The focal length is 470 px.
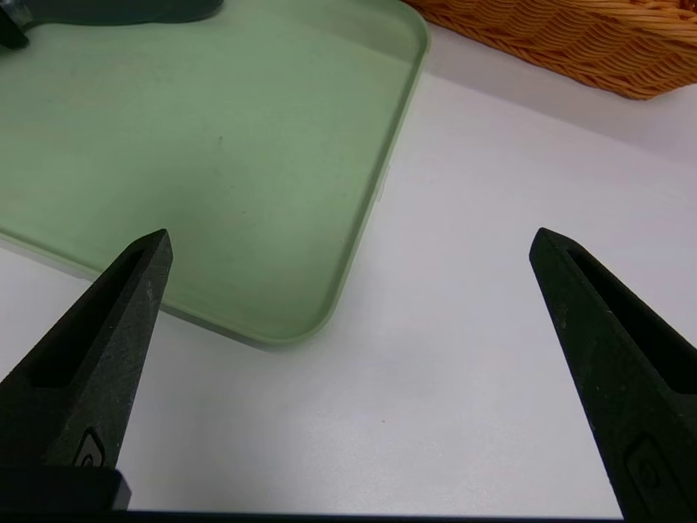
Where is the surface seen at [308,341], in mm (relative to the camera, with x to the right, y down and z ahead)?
(-24, 47, 276)

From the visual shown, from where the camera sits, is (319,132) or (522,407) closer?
(522,407)

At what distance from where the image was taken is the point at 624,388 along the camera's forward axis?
0.08 metres

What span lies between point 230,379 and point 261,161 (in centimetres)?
14.0

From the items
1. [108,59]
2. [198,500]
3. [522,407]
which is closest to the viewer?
[198,500]

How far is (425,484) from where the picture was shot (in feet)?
0.86

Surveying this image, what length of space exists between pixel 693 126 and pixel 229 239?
35.3 centimetres

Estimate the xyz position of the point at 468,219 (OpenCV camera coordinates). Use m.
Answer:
(0.078, -0.028, 0.319)

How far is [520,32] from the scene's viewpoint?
1.137ft

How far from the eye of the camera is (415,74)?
34.7 centimetres

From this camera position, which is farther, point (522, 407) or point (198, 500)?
point (522, 407)

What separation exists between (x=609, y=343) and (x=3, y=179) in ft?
1.07

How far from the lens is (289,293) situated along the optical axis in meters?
0.28

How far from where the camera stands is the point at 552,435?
28.3cm

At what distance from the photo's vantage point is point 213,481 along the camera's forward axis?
245 millimetres

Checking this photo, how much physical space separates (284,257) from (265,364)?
65 millimetres

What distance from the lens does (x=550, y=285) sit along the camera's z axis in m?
0.11

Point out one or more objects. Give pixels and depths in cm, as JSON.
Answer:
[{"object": "orange basket", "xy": [602, 43], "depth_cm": 32.3}, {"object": "tray", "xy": [203, 146], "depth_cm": 30.2}]
